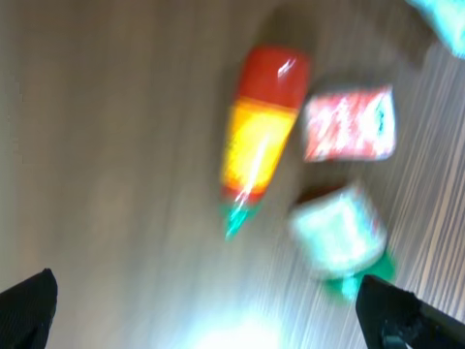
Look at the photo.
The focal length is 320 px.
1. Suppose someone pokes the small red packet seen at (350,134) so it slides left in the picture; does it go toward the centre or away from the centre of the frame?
toward the centre
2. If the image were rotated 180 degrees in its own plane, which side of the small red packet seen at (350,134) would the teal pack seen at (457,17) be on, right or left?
left
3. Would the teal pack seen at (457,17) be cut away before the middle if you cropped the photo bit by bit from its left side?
no
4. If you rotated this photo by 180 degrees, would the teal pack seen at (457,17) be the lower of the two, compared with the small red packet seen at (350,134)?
yes
